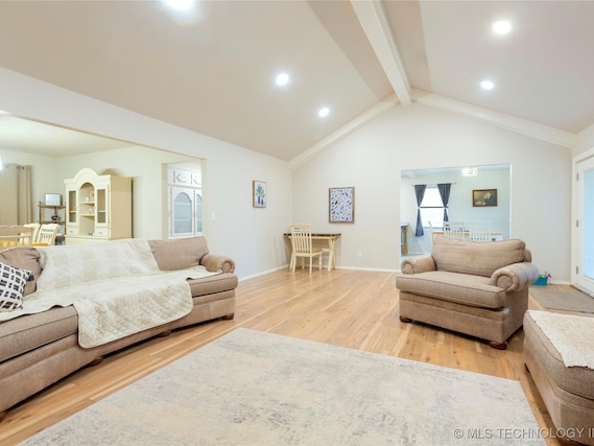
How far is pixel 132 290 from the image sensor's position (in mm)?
2536

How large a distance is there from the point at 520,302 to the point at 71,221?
7763 millimetres

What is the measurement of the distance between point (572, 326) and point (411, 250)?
7027 mm

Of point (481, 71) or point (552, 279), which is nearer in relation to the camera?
point (481, 71)

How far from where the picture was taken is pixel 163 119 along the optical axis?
387 cm

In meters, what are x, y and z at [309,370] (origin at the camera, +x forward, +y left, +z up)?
(2.07, -0.09, -1.05)

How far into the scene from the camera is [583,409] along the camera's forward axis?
1.26m

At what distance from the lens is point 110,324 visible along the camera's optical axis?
2.28m

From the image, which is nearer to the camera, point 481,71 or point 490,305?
point 490,305

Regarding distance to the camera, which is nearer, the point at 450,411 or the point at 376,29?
the point at 450,411

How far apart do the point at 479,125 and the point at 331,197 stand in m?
3.05

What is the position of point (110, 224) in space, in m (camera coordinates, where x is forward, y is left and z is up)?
(5.39, 3.36, -0.02)

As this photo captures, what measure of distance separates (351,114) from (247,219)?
2.95 meters

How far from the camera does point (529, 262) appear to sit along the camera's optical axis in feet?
9.32

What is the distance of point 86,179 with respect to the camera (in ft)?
19.1

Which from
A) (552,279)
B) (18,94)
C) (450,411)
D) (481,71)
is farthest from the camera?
(552,279)

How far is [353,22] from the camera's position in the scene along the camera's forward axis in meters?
3.36

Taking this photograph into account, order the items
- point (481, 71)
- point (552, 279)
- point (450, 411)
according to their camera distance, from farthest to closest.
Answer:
point (552, 279) → point (481, 71) → point (450, 411)

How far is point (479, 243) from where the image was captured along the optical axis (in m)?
3.06

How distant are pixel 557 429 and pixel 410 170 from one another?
15.9ft

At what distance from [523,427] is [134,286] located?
2929 mm

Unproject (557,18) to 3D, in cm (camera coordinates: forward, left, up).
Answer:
(232, -218, 171)

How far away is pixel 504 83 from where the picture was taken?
3.73 metres
